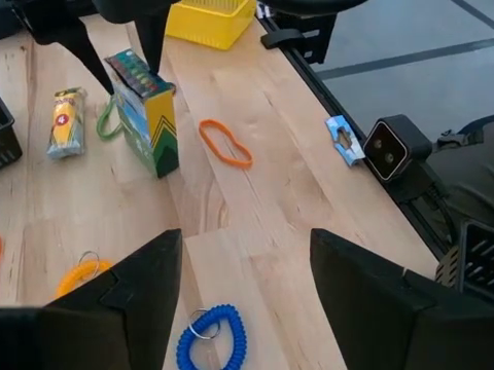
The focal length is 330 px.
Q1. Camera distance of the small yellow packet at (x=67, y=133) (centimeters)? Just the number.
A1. 33.9

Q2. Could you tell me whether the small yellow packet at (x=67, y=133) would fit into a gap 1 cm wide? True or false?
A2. False

